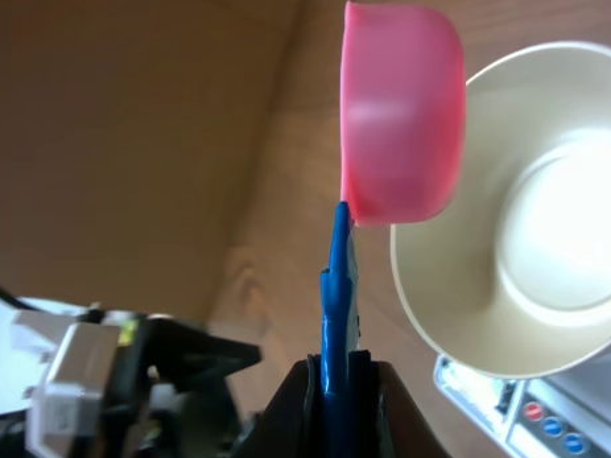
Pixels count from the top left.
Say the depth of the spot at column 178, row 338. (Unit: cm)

Somewhere near 30.1 cm.

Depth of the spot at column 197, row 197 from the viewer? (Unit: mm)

The spot at column 197, row 197 sits about 948 mm away.

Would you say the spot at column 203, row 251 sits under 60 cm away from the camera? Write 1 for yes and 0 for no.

0

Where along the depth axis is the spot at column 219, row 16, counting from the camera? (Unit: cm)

Its depth is about 85.1 cm.

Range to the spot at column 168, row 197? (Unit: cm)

Maybe 92.9 cm.

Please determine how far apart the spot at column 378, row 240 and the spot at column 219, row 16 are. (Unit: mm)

About 626 mm, straight-line.

